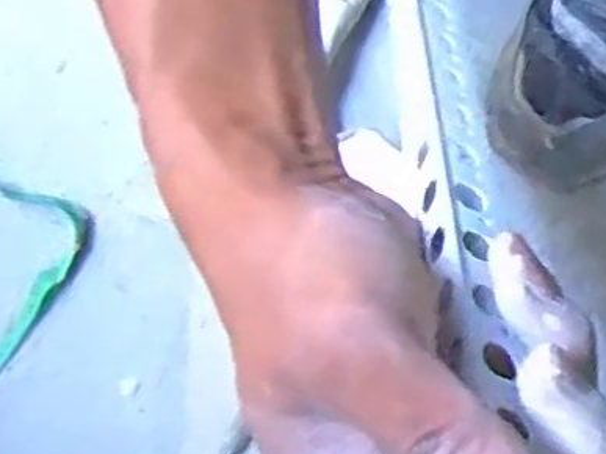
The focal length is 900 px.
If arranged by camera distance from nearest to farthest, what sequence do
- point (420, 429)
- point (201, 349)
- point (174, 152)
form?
point (420, 429)
point (174, 152)
point (201, 349)

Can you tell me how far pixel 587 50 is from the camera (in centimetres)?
46.6

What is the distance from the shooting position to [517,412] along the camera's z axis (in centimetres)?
19.7

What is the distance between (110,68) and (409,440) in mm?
472

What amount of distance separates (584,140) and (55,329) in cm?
31.2

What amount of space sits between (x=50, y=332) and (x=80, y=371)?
0.098 feet

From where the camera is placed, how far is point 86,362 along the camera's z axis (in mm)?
511

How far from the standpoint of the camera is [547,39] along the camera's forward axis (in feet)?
1.589

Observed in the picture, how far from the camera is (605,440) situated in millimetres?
187

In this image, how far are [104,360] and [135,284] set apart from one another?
45 millimetres

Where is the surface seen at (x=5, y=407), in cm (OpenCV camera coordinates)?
(-15.9, 9.8, 51.4)

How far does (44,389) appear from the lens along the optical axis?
20.20 inches

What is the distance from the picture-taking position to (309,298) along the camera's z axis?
0.192 m

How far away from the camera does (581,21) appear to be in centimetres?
47.0

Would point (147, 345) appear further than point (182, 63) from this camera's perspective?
Yes

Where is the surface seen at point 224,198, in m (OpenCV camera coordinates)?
(-0.019, -0.007, 0.227)

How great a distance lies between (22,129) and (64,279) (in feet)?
0.361

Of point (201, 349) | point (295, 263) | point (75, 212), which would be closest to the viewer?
point (295, 263)

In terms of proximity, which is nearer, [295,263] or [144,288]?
[295,263]

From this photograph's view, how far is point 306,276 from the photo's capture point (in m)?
0.196

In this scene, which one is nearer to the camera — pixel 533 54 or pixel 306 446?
pixel 306 446

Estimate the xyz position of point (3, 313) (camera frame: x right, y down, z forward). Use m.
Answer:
(-0.164, 0.048, 0.528)
